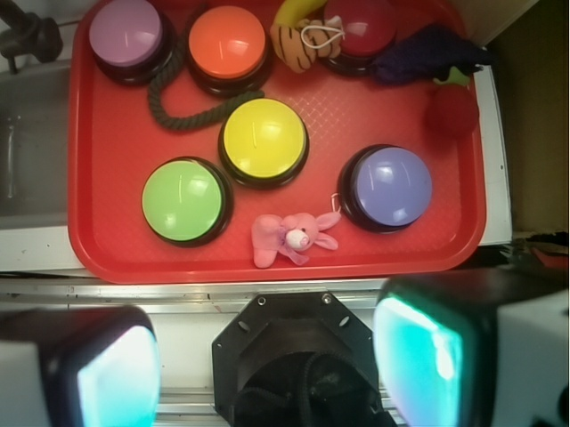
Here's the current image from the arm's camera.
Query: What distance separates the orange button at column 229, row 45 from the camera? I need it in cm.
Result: 26.5 cm
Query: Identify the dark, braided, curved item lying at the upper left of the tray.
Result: It looks like a piece of thick rope.
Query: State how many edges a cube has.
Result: A cube has twelve edges.
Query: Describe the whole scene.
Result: A red plastic tray holds several round, domed buttons with black bases in different colours, along with small plush toys and a loop of dark rope. A metal sink is partly visible on the left. Parts of the gripper, with two glowing bluish-green areas, fill the bottom of the view.
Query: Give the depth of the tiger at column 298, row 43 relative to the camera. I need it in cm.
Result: 24.9 cm
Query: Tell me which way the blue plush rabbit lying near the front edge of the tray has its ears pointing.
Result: The small plush animal near the front edge is pink, not blue, and its ears point to the right.
